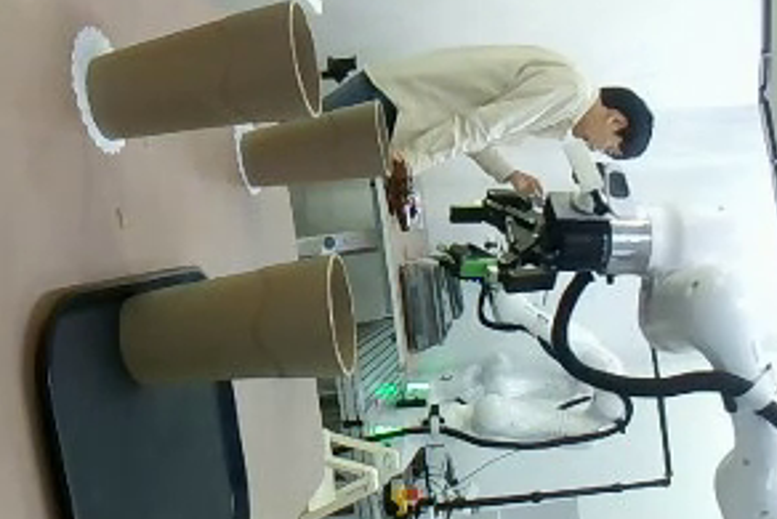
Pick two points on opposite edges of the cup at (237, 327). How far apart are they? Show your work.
Actual span ≈ 6.9 cm
Opposite edges: (235, 276), (239, 377)
Apparent span = sqrt((239 - 235)^2 + (377 - 276)^2) = 101 px
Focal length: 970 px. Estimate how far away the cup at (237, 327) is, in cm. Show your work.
Distance from the camera = focal length * actual span / apparent span = 970 * 6.9 / 101 = 66.3 cm
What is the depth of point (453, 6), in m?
3.017
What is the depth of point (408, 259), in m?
2.565
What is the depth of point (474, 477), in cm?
316.5
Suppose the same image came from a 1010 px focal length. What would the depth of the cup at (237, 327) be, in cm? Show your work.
Distance from the camera = focal length * actual span / apparent span = 1010 * 6.9 / 101 = 69.0 cm
